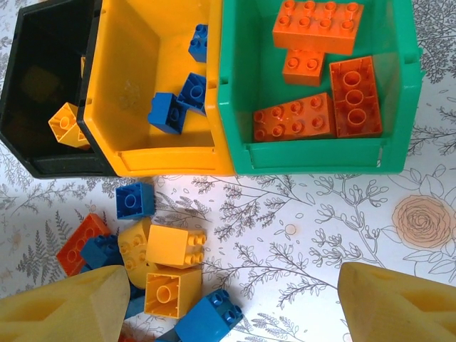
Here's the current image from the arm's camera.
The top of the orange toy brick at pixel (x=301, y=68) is 2.6 centimetres above the table.
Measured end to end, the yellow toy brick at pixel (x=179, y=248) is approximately 5.1 centimetres.
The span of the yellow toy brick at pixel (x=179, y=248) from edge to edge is 3.2 centimetres.
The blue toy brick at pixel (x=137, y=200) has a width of 3.7 centimetres.
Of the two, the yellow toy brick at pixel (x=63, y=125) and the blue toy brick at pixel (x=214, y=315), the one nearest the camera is the blue toy brick.
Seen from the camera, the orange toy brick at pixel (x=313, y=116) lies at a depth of 21.0 centimetres.
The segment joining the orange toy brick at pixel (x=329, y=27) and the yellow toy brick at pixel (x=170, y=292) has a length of 23.8 centimetres.
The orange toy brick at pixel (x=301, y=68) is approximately 3.2 centimetres in width.
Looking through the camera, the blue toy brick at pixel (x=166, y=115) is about 25.9 centimetres away.
